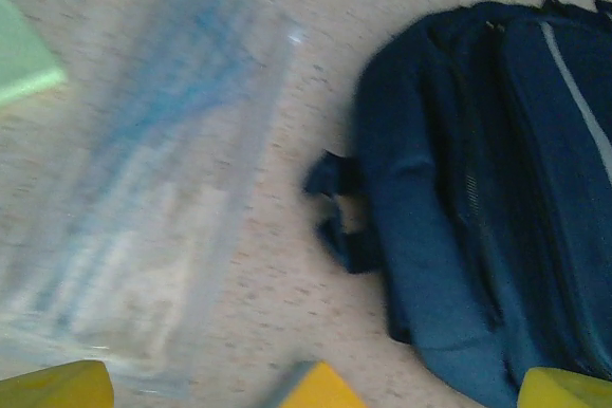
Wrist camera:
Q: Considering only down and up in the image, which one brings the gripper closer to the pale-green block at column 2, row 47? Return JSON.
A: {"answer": "up"}
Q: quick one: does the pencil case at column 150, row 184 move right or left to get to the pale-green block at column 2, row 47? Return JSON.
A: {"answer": "left"}
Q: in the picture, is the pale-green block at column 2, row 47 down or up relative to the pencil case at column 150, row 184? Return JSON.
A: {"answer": "up"}
